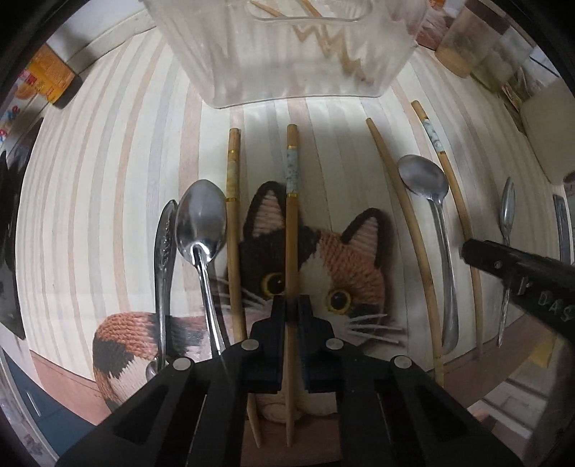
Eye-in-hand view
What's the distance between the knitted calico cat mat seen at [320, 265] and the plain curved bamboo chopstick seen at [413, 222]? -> Close to 7.2 cm.
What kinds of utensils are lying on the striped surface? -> Chopsticks and metal spoons
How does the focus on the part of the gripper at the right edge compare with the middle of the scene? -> The gripper part at the right edge is blurry, while the middle of the scene is fairly sharp.
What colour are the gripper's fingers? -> Black
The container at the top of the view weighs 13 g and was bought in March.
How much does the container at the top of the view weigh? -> 13 g
